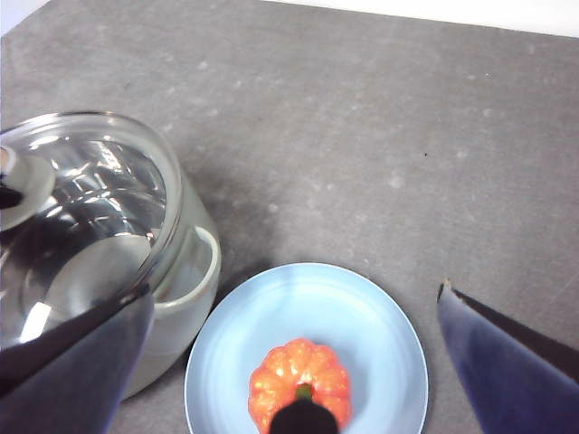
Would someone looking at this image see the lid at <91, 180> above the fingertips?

yes

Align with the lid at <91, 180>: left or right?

left

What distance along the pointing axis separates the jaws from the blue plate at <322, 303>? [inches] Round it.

9 in

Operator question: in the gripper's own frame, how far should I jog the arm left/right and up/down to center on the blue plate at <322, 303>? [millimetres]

25 mm right, 148 mm down

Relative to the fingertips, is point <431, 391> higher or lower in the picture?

lower

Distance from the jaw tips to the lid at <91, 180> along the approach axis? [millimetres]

274 mm

